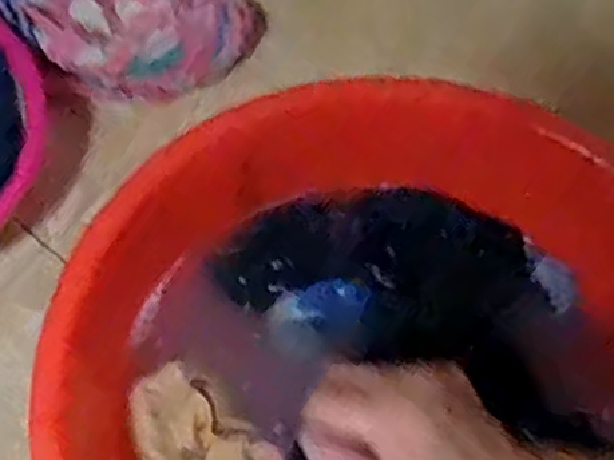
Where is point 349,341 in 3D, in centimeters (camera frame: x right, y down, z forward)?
(3.6, 9.9, 71.8)

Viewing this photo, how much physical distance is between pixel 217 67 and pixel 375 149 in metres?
0.196

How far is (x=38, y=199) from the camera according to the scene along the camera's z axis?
788mm

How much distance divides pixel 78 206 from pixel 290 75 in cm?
28.3

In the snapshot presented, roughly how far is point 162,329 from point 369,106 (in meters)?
0.263

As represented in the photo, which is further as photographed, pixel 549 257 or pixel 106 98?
pixel 106 98

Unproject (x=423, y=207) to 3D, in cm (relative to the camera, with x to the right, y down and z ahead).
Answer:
(10.3, -1.9, 75.5)

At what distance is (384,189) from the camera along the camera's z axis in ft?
2.468

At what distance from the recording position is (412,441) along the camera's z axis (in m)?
0.382

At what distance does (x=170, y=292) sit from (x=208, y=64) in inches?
9.60

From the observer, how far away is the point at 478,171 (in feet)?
2.387

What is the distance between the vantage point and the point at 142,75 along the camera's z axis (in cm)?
81.2

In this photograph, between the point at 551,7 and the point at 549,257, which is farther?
the point at 551,7

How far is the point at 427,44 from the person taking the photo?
0.925 m

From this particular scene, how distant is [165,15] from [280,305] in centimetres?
29.9

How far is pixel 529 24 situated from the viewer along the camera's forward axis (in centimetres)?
108.3

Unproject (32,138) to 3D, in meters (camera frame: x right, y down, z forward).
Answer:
(-0.265, -0.089, 0.748)

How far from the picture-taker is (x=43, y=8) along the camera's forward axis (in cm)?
78.1

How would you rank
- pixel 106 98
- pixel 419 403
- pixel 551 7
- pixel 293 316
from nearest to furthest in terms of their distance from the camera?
pixel 419 403, pixel 293 316, pixel 106 98, pixel 551 7

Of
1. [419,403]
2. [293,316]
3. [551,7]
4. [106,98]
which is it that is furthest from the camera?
[551,7]

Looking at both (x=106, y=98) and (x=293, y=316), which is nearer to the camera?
(x=293, y=316)

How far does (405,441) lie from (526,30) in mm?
823

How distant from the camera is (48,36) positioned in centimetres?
78.7
